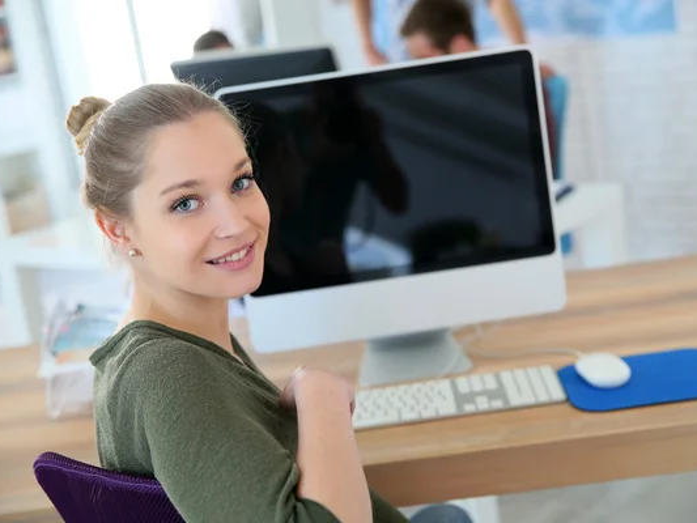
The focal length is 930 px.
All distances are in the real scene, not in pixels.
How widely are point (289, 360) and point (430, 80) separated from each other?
56cm

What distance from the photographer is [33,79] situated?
4946 millimetres

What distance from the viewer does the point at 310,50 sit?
1.88 metres

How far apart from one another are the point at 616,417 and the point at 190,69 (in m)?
1.11

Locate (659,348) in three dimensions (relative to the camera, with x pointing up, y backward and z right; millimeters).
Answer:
(-136, -1445, 487)

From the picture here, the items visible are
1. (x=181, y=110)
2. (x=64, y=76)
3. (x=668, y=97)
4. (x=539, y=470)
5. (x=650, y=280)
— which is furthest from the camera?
(x=64, y=76)

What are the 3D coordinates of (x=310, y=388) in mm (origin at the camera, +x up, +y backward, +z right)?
(-139, -1015, -41)

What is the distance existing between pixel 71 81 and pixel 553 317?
3.97m

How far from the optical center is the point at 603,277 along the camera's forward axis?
181 centimetres

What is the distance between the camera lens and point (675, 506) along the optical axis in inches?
88.5

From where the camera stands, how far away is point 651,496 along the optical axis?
7.52ft

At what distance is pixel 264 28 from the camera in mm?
4210

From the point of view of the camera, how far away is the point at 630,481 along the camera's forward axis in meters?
2.35

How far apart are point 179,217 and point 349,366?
65 centimetres

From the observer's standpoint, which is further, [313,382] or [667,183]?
[667,183]

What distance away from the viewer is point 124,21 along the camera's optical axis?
4.69 m

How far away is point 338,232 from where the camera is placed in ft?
4.78

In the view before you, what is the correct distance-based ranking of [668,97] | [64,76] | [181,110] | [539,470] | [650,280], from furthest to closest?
[64,76] → [668,97] → [650,280] → [539,470] → [181,110]

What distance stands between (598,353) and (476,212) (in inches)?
11.2

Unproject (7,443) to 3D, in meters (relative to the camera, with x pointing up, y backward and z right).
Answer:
(-0.29, -1.48, -0.54)

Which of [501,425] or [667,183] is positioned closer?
[501,425]

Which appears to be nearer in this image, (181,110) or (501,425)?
(181,110)

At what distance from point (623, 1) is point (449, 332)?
2392 millimetres
